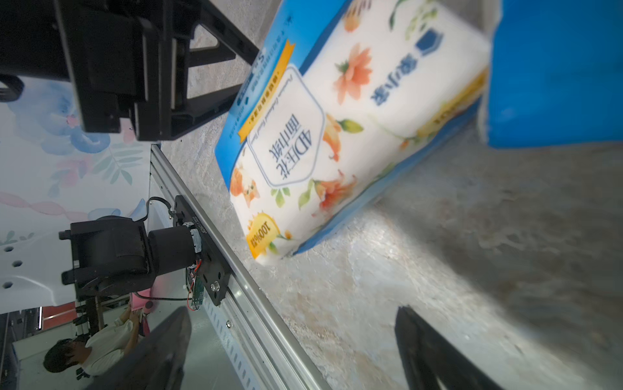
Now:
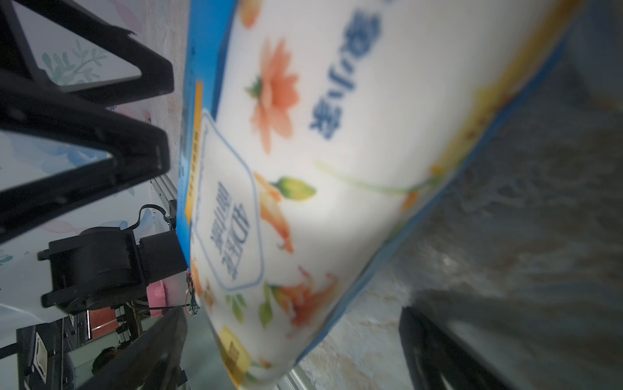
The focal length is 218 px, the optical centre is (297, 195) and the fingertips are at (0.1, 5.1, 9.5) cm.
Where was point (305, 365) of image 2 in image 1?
[318, 360]
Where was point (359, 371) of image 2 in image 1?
[374, 366]
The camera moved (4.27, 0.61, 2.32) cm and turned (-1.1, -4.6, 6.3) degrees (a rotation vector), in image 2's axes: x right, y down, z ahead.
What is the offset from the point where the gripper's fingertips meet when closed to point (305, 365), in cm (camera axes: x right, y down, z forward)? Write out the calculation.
Match in image 1: (318, 360)
Lens distortion: small
With the camera's turn undone = (318, 360) rotated by (1.1, 4.6, -6.3) degrees = (353, 352)
Shift in x = 353 - 305 = 48 px
Pixels from centre = 353 - 297 = 56 px
Depth = (focal length · move right - pixels from centre · move ahead) / shift = (218 · 4.27 - 56 · 2.32) / 48 = (930.86 - 129.92) / 48 = 800.94 / 48 = 16.7 cm
Right of the camera ≈ 0.6 cm
Down from the camera ≈ 12.1 cm
From the fingertips = (right, down, depth) - fingertips = (0.6, 12.1, 16.7) - (0.1, 5.1, 9.5) = (0.5, 7.0, 7.2) cm
Between the fingers? no
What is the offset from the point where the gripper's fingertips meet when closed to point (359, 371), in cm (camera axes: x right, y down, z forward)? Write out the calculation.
Match in image 1: (374, 366)
Lens distortion: small
With the camera's turn undone = (374, 366) rotated by (1.1, 4.6, -6.3) degrees = (412, 355)
Shift in x = 412 - 359 = 53 px
Pixels from centre = 412 - 297 = 115 px
Depth = (focal length · move right - pixels from centre · move ahead) / shift = (218 · 4.27 - 115 · 2.32) / 53 = (930.86 - 266.8) / 53 = 664.06 / 53 = 12.5 cm
Right of the camera ≈ 3.6 cm
Down from the camera ≈ 9.4 cm
From the fingertips = (right, down, depth) - fingertips = (3.6, 9.4, 12.5) - (0.1, 5.1, 9.5) = (3.5, 4.3, 3.0) cm
Between the fingers? no
